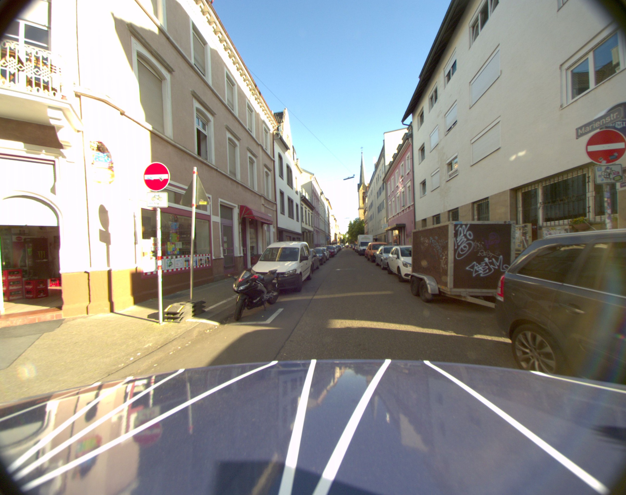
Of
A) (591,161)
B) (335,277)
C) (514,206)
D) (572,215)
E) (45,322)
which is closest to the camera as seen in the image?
(591,161)

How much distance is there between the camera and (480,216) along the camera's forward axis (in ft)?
35.0

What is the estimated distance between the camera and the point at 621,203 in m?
4.91

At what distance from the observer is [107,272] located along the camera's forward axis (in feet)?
17.3

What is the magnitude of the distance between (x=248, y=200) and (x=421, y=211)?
13.6 metres

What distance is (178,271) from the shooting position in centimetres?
763

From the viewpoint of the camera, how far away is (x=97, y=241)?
204 inches

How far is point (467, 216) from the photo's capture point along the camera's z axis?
1116cm

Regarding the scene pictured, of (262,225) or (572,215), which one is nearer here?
(572,215)

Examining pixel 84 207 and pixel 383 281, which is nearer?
pixel 84 207

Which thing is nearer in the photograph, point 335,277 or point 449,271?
point 449,271

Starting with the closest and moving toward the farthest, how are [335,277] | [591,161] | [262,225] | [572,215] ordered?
1. [591,161]
2. [572,215]
3. [335,277]
4. [262,225]

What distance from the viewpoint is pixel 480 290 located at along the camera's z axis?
4773mm

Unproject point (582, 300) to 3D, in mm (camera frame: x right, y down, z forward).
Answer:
(2473, 466, 2027)

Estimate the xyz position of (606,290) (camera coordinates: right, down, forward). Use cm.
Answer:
(244, 34, 184)

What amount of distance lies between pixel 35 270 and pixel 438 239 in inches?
543

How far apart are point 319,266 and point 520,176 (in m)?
11.1

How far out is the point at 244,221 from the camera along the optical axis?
13.1m

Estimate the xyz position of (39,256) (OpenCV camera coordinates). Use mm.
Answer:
(-10395, 234, 8310)

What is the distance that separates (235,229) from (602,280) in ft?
39.1

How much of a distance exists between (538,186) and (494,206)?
185 centimetres

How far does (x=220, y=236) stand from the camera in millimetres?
10416

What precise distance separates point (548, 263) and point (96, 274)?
8164mm
